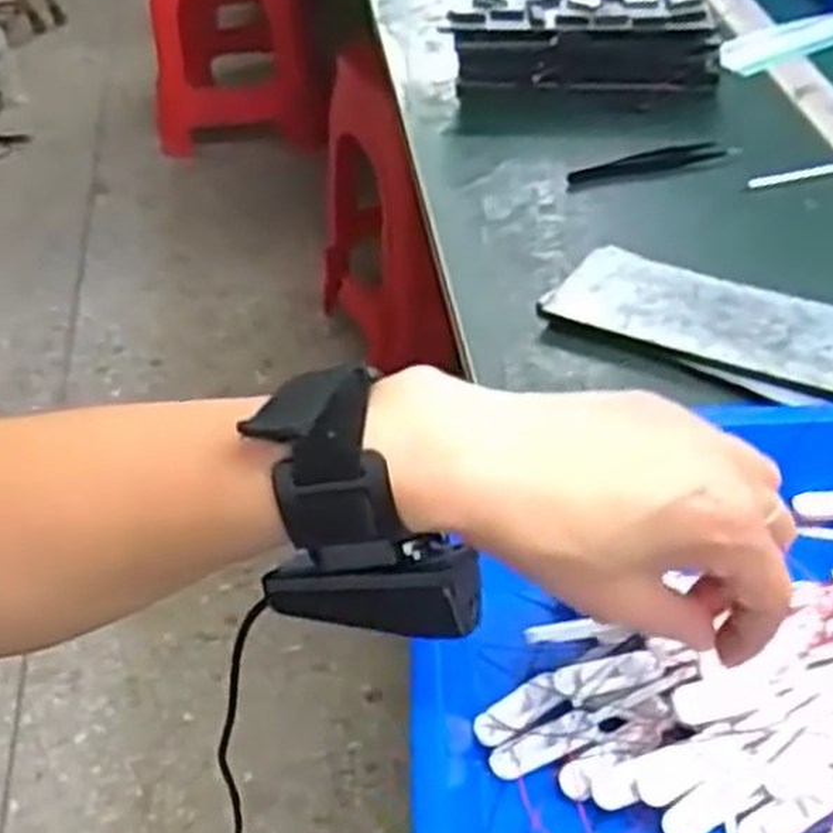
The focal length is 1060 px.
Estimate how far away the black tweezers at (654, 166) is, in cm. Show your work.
Edge pixels: (566, 179), (725, 147)
Real span across the line of sight: about 11.5 cm
Span in the image = sqrt((725 - 566)^2 + (179 - 147)^2) = 162 px
Depth = focal length * real span / span in the image = 1060 * 11.5 / 162 = 75.2 cm
